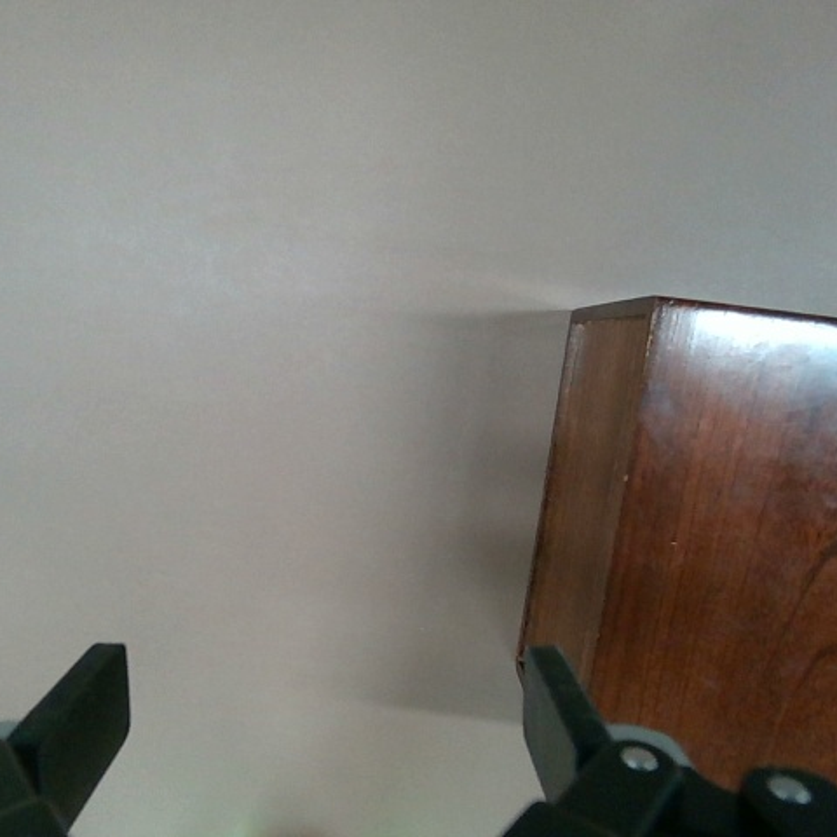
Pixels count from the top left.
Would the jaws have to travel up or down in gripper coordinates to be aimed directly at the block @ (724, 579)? Down.
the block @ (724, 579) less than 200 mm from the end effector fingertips Nope.
